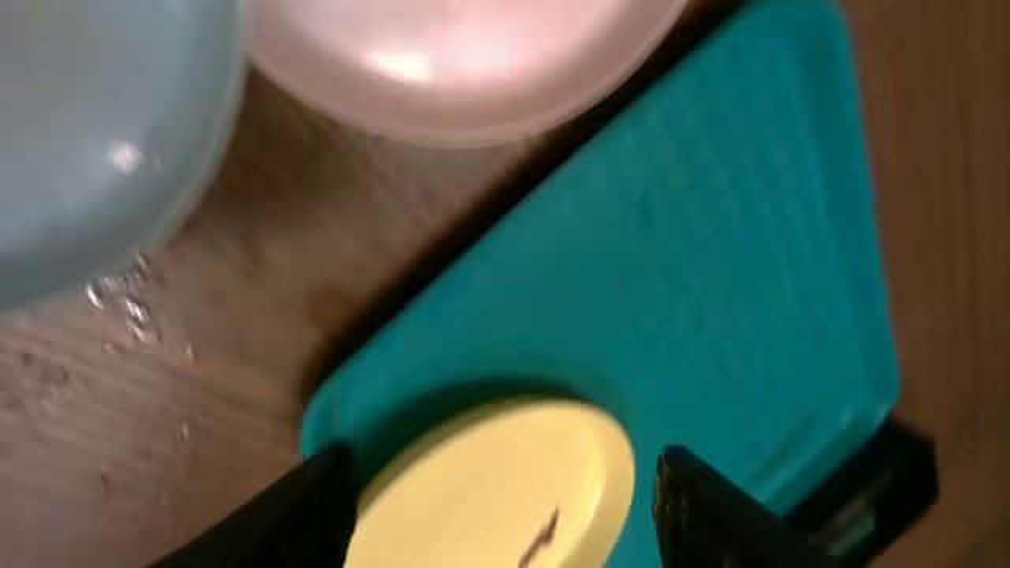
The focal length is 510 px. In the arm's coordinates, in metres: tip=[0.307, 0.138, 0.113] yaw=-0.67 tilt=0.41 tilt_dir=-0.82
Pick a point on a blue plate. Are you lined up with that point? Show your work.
Blue plate: pixel (95, 150)
Spot straight below the gripper: (376, 228)
Gap right in the image ~ -0.076 m
Gap up in the image ~ 0.038 m
Image right, in the arm's axes = (cos(yaw), sin(yaw)) = (cos(-0.67), sin(-0.67)) = (0.784, -0.621)
Image up, in the arm's axes = (-sin(yaw), cos(yaw)) = (0.621, 0.784)
Move = gap right * image right + gap up * image up = -0.076 * (0.784, -0.621) + 0.038 * (0.621, 0.784) = (-0.036, 0.077) m
New position = tip + move = (0.307, 0.138) + (-0.036, 0.077) = (0.271, 0.215) m
Length of the move = sqrt((-0.036)**2 + 0.077**2) = 0.085 m
Lined up (within 0.02 m)? 0.085 >= 0.02, so no
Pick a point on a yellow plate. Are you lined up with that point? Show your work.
Yellow plate: pixel (490, 482)
Spot straight below the gripper: (376, 228)
Gap right in the image ~ 0.040 m
Gap up in the image ~ -0.149 m
Image right, in the arm's axes = (cos(yaw), sin(yaw)) = (cos(-0.67), sin(-0.67)) = (0.784, -0.621)
Image up, in the arm's axes = (-sin(yaw), cos(yaw)) = (0.621, 0.784)
Move = gap right * image right + gap up * image up = 0.040 * (0.784, -0.621) + (-0.149) * (0.621, 0.784) = (-0.061, -0.142) m
New position = tip + move = (0.307, 0.138) + (-0.061, -0.142) = (0.246, -0.004) m
Length of the move = sqrt((-0.061)**2 + (-0.142)**2) = 0.155 m
Lined up (within 0.02 m)? 0.155 >= 0.02, so no
